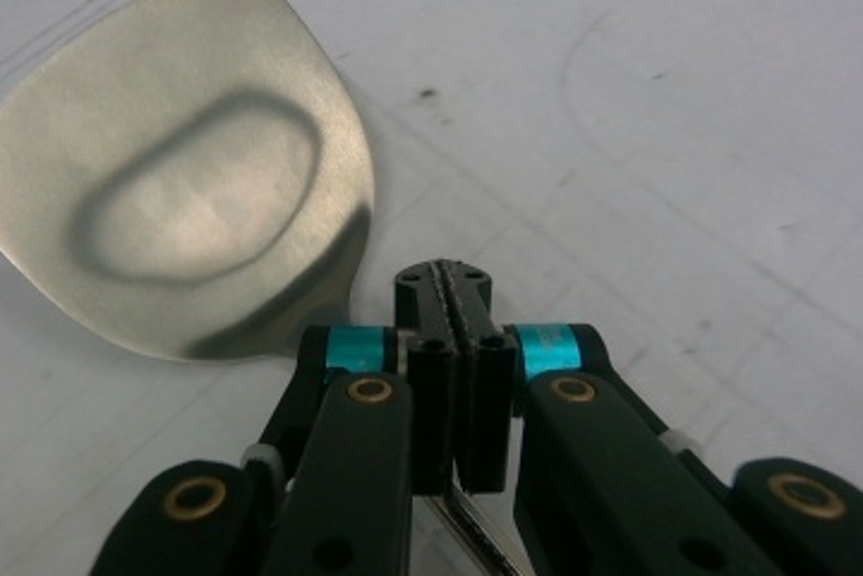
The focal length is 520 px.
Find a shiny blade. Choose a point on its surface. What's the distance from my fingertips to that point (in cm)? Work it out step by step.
Where the fingertips would meet: at (424, 318), depth ≈ 11.2 cm
Shiny blade: at (166, 174), depth ≈ 13.1 cm
Forward = object depth − fingertip depth = 13.1 − 11.2 = 1.9 cm
Right of the fingertips ≈ -6.3 cm
Down from the fingertips ≈ -3.5 cm
Straight-line distance = √(forward² + right² + down²) = √(1.9² + (-6.3)² + (-3.5)²) = 7.5 cm
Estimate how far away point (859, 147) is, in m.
0.119
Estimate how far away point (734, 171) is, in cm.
12.0
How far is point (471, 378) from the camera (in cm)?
7.7
